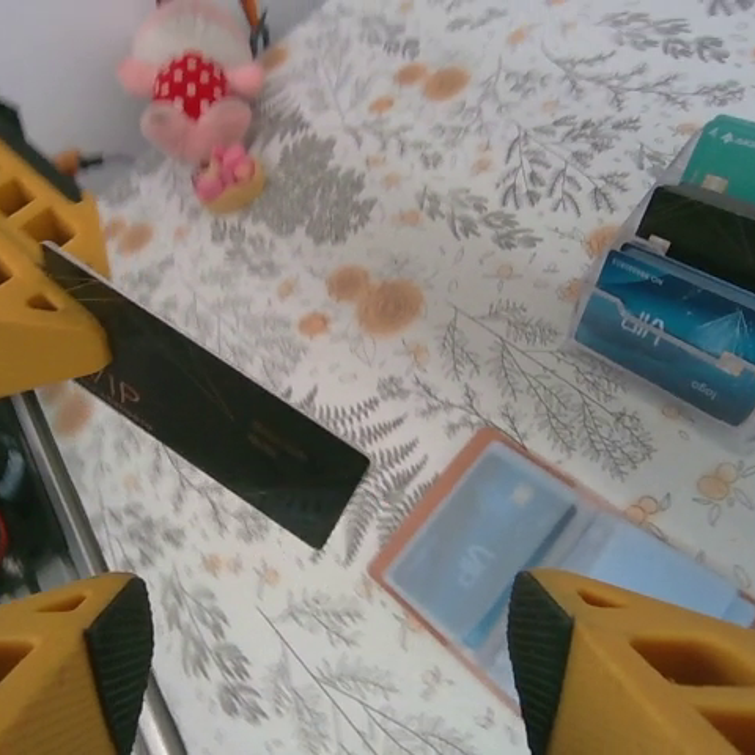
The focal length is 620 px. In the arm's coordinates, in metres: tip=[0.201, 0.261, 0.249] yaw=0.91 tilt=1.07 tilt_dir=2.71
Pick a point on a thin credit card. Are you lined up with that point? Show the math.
Thin credit card: at (279, 460)
Spot straight below the gripper: (533, 710)
Offset right in the image ~ -0.023 m
Offset up in the image ~ 0.038 m
Image right, in the arm's axes = (cos(yaw), sin(yaw)) = (cos(0.91), sin(0.91)) = (0.614, 0.790)
Image up, in the arm's axes = (-sin(yaw), cos(yaw)) = (-0.790, 0.614)
Move = offset right * image right + offset up * image up = -0.023 * (0.614, 0.790) + 0.038 * (-0.790, 0.614) = (-0.044, 0.005) m
New position = tip + move = (0.201, 0.261) + (-0.044, 0.005) = (0.157, 0.266) m
Distance to move = sqrt((-0.044)**2 + 0.005**2) = 0.044 m
Lined up (within 0.02 m)? 0.044 >= 0.02, so no
